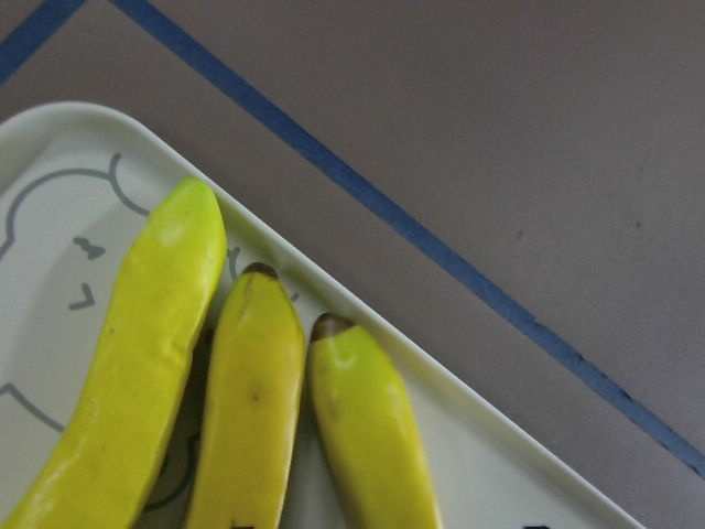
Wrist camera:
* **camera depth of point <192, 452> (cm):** 19
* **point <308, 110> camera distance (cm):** 22
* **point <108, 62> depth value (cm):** 19
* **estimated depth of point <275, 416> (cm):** 16
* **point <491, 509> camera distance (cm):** 22
